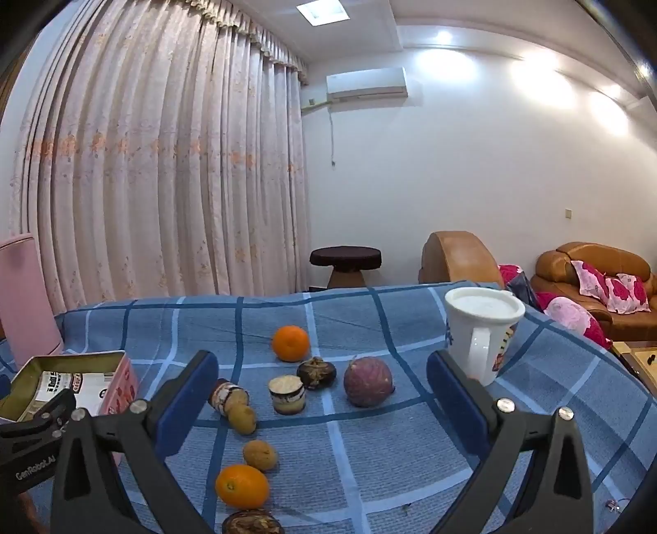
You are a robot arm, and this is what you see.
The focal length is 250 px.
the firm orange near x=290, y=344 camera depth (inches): 12
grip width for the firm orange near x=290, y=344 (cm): 5
